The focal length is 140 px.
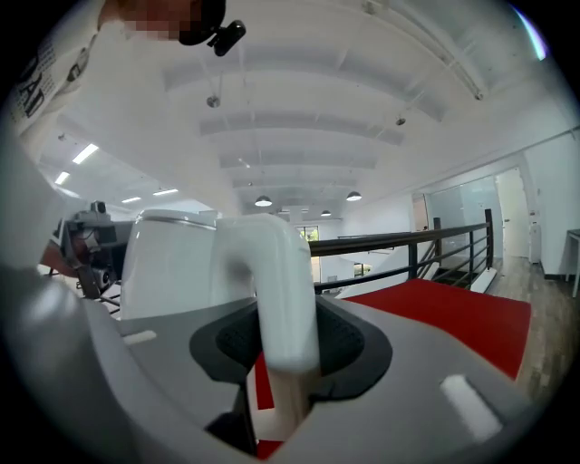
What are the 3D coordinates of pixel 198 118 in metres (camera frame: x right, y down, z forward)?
(-2.148, -2.516, 2.188)

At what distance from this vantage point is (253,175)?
4.93m

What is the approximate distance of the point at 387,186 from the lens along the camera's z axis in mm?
4259

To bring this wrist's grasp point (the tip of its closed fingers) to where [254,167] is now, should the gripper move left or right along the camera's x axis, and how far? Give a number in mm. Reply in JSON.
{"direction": "left", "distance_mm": 1369}

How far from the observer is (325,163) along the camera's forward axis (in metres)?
4.41

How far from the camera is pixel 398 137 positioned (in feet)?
9.60

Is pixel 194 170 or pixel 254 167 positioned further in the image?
pixel 254 167

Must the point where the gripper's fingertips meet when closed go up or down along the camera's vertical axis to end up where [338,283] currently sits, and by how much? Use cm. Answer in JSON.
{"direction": "down", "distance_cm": 23.1}

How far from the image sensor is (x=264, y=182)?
5.46 meters

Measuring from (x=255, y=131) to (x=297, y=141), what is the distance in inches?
48.37

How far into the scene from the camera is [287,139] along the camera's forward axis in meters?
3.39

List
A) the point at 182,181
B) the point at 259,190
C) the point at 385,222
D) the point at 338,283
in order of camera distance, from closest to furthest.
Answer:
the point at 338,283, the point at 182,181, the point at 385,222, the point at 259,190

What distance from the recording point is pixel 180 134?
199.8cm

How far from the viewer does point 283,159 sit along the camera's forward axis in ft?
13.85

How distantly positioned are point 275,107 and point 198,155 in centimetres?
225.2

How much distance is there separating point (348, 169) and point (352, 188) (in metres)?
1.73

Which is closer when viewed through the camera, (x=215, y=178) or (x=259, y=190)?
(x=215, y=178)

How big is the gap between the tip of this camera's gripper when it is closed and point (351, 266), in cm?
898.3

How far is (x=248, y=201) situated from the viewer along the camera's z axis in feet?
22.75

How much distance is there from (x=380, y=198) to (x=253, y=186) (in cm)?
519.4

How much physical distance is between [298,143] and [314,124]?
2.748ft

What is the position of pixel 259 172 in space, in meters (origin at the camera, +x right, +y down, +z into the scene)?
(-1.260, -2.102, 4.781)

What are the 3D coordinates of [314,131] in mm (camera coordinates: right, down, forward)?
(553, -2590, 3150)

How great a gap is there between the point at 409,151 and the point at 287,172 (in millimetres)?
4185

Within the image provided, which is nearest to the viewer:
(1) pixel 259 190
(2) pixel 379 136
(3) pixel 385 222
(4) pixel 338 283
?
(4) pixel 338 283

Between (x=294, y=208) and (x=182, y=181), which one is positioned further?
(x=294, y=208)

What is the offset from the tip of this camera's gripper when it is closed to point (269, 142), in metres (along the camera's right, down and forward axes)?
(-0.675, -2.529, 3.381)
